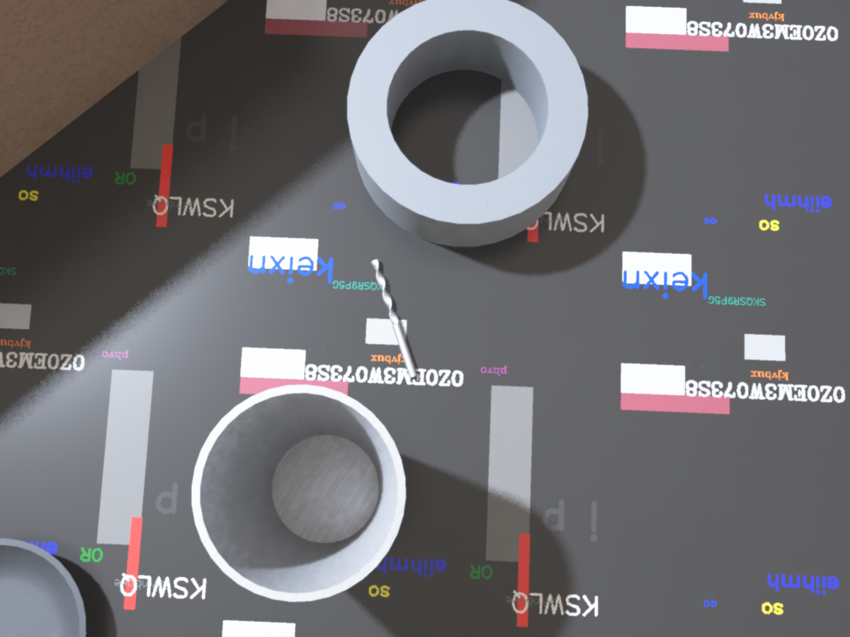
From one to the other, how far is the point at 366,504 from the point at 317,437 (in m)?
0.040

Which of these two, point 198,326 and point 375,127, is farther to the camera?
point 198,326

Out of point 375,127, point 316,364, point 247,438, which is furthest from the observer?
point 316,364

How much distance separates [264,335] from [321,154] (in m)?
0.098

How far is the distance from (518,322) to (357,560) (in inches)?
6.10

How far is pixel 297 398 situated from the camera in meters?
0.414

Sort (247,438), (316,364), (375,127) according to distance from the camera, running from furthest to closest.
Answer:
(316,364) > (375,127) > (247,438)

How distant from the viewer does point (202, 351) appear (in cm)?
51.3

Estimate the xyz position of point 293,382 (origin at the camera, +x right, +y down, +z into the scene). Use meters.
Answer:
(-0.065, 0.032, 0.511)

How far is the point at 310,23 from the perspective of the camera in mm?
539

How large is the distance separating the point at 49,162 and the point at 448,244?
0.209 metres

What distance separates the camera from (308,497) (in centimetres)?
49.8

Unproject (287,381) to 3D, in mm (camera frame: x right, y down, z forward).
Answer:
(-68, 31, 511)

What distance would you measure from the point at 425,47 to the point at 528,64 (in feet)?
0.164

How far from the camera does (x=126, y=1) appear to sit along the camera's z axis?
0.478 metres

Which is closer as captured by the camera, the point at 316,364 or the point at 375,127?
the point at 375,127

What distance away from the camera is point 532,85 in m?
0.506

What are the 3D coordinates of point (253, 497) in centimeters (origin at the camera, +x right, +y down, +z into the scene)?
(-7.8, 8.2, 46.8)

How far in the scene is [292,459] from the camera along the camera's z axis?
1.643 ft

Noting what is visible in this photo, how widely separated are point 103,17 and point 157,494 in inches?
8.96

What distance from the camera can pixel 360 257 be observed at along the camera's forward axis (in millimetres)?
520

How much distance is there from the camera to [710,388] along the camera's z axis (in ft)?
1.671
